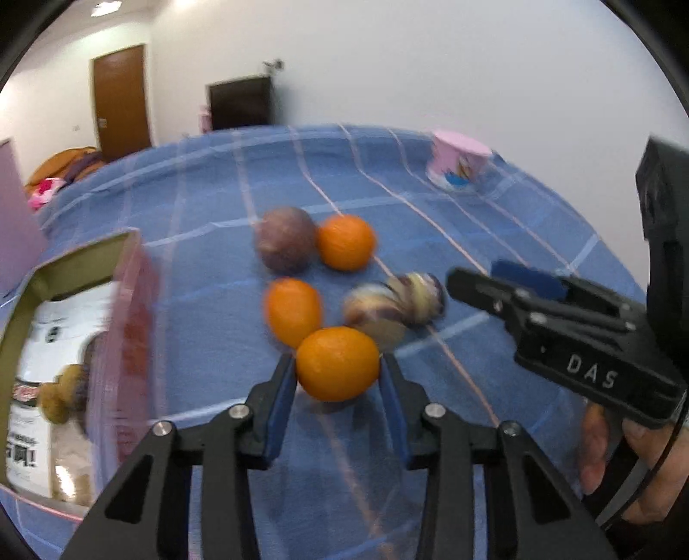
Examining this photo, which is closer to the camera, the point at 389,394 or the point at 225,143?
the point at 389,394

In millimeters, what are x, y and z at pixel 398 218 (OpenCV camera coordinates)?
(65, -82, 269)

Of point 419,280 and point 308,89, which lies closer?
point 419,280

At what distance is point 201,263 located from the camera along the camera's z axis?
200 mm

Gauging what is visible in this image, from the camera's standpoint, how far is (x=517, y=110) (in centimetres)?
60.8

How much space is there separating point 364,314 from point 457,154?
1.059 ft

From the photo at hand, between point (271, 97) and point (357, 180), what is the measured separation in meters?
1.361

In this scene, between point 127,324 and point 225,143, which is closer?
point 127,324

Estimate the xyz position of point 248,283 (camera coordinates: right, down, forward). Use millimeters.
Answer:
(-66, -8, 188)

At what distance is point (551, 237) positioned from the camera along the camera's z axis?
10.99 inches

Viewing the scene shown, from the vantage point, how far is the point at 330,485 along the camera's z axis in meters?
0.099

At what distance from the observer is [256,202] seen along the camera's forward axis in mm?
280

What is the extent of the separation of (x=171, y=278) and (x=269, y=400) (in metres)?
0.161

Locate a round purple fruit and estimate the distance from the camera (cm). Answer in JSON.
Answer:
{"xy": [284, 250], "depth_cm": 17.1}

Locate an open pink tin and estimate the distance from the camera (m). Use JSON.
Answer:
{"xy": [129, 302], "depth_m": 0.125}

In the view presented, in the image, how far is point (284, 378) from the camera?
0.096 meters

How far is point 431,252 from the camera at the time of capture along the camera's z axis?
22.9cm

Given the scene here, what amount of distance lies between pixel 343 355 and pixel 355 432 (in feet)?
0.151

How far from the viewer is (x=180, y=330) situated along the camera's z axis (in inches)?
6.01
